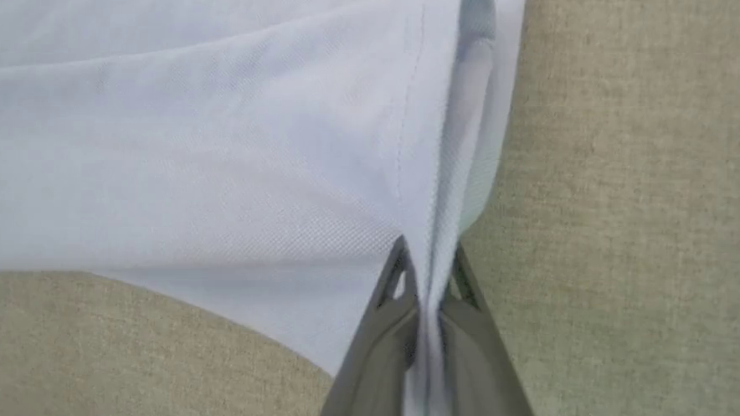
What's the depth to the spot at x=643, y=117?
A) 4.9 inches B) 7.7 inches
A
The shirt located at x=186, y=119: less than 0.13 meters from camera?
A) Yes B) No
B
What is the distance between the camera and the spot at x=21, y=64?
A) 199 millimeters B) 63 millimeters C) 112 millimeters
A
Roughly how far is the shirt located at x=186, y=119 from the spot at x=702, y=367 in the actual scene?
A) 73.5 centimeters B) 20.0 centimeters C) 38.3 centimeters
B
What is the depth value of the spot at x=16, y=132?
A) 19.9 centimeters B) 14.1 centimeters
A
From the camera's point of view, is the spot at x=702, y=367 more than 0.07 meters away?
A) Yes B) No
A
